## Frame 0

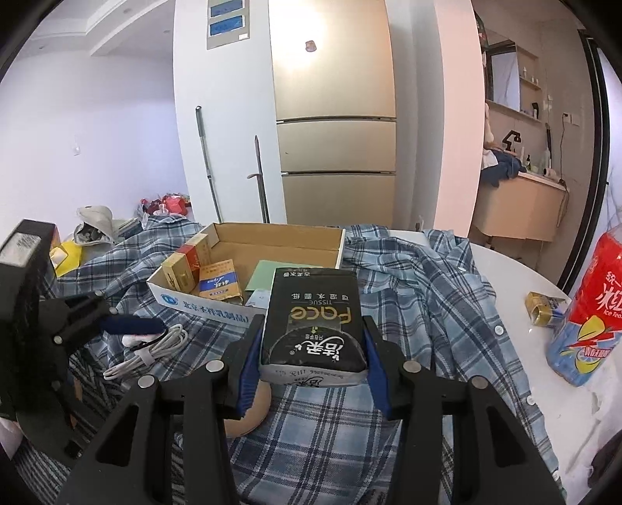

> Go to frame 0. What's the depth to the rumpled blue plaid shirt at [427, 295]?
Around 10.3 inches.
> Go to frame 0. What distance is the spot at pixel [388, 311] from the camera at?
Its depth is about 10.3 inches.
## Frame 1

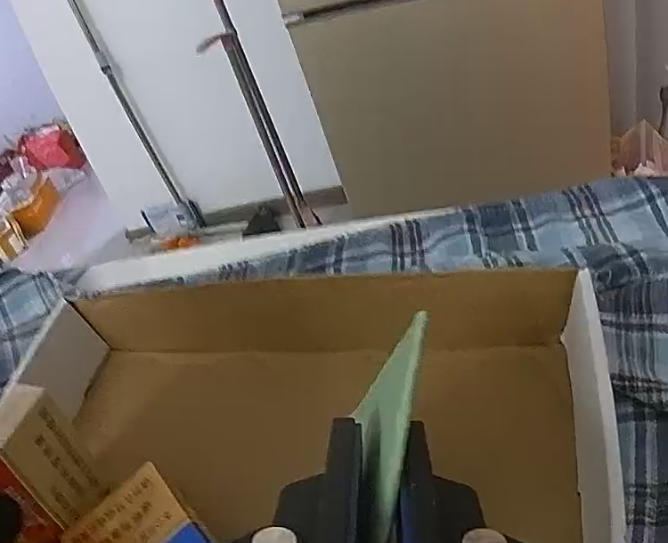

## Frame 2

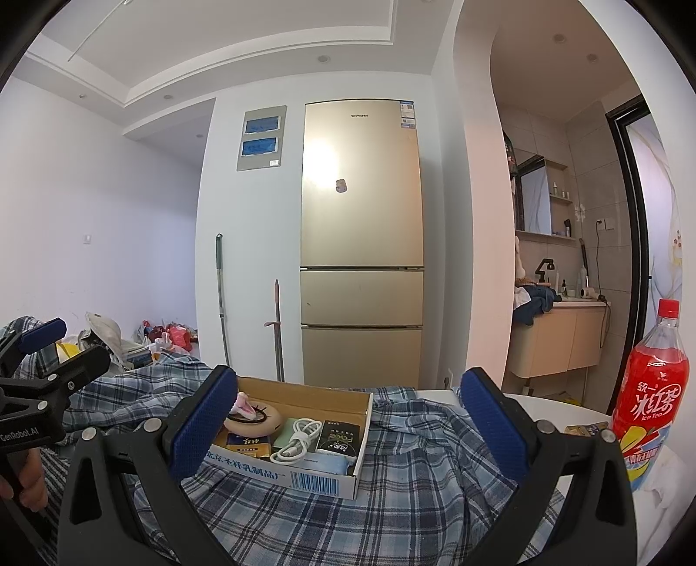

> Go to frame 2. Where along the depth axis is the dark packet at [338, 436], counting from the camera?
The dark packet at [338, 436] sits about 11.6 inches away.
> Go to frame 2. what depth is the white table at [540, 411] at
Approximately 13.3 inches.
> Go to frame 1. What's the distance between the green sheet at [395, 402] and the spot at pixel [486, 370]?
Roughly 4.3 inches in a straight line.
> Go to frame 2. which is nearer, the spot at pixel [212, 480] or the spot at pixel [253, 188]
That would be the spot at pixel [212, 480].
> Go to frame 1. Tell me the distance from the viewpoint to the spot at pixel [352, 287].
Looks like 8.3 inches.
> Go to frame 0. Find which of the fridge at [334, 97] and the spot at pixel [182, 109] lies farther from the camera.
The spot at pixel [182, 109] lies farther out.
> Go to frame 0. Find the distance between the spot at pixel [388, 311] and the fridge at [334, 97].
approx 37.1 inches
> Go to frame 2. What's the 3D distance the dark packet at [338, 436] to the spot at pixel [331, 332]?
~33.5 inches
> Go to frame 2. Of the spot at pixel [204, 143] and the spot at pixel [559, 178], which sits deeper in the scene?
the spot at pixel [204, 143]
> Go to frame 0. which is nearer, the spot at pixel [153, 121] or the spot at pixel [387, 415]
The nearer one is the spot at pixel [387, 415].
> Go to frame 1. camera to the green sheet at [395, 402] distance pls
The green sheet at [395, 402] sits about 4.3 inches away.
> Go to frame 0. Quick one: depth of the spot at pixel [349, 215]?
It's 44.0 inches away.
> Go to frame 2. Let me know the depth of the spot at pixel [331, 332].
45.0 inches from the camera.
